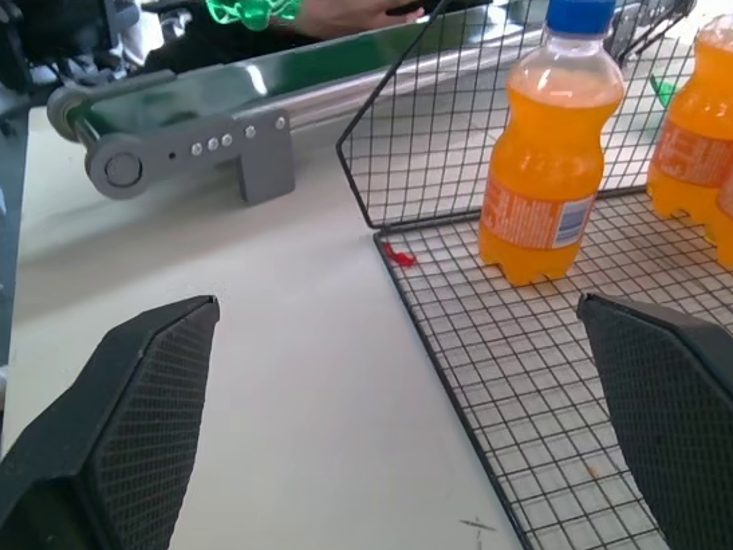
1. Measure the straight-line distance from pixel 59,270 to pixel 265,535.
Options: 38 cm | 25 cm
25 cm
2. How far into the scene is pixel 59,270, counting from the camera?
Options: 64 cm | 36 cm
36 cm
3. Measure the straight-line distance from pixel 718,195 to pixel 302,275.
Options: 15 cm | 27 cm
27 cm
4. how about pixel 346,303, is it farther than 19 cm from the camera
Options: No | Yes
Yes
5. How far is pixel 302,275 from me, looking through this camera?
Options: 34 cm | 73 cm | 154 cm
34 cm
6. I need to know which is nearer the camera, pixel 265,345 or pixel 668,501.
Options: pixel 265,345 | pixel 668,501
pixel 668,501
